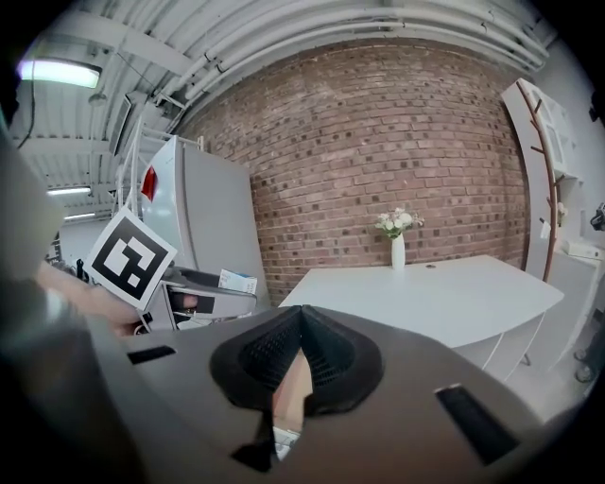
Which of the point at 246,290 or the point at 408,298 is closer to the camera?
the point at 246,290

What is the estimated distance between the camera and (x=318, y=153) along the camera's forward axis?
805 mm

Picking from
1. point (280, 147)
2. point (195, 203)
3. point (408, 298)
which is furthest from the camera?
point (280, 147)

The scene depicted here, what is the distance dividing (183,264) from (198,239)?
122mm

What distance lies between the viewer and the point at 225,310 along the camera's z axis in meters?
0.14

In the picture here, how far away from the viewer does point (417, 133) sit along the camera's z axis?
59.4 cm

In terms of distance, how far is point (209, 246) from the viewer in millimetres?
586

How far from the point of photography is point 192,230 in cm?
50.4

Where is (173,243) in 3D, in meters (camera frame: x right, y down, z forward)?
(-0.535, 0.016, 0.465)

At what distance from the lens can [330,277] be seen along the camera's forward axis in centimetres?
77.4

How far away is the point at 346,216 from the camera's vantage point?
82.1 centimetres

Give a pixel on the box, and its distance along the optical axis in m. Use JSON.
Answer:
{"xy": [236, 281], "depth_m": 0.184}

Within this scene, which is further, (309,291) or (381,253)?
(381,253)

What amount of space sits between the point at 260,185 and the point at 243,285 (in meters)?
0.94

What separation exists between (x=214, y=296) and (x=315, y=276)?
71.6cm

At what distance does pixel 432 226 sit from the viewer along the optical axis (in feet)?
2.18

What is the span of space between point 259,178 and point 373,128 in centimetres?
81.5

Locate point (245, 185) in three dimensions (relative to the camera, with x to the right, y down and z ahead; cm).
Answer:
(-39.3, -35.5, 87.6)
